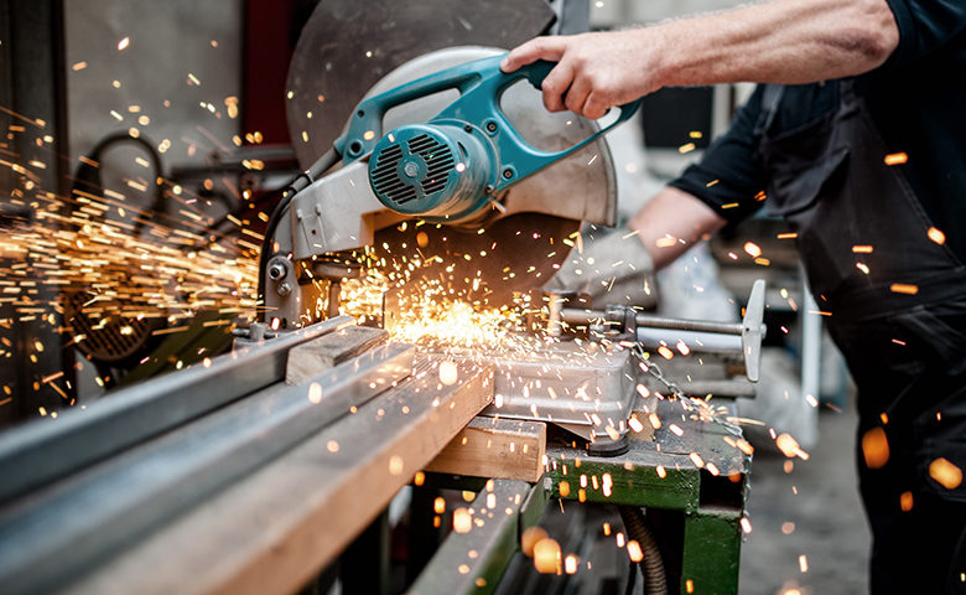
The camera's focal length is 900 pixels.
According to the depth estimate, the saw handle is 103.3 centimeters from the camera.
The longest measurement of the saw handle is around 31.8 centimeters.
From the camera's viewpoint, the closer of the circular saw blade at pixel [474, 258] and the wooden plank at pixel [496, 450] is the wooden plank.
